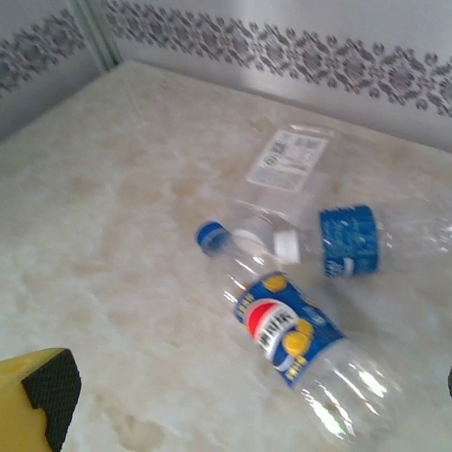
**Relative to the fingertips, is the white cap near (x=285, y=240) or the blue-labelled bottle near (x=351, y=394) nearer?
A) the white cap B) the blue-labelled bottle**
B) the blue-labelled bottle

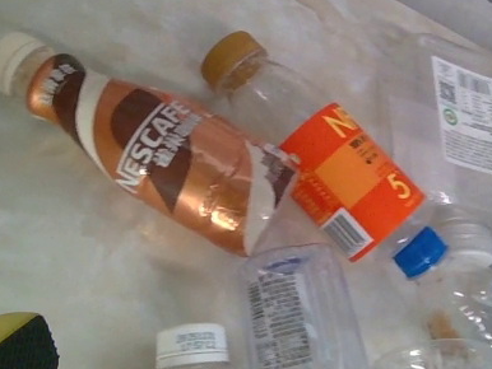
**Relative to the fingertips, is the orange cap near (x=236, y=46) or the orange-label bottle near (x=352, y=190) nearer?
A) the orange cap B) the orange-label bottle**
B) the orange-label bottle

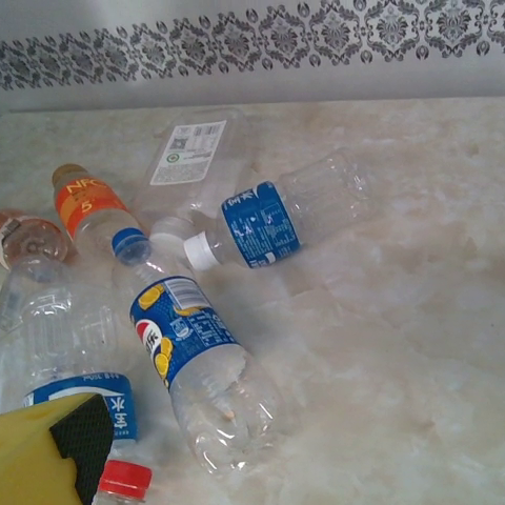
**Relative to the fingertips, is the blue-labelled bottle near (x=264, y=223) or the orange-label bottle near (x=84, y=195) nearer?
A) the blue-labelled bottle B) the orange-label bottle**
A) the blue-labelled bottle

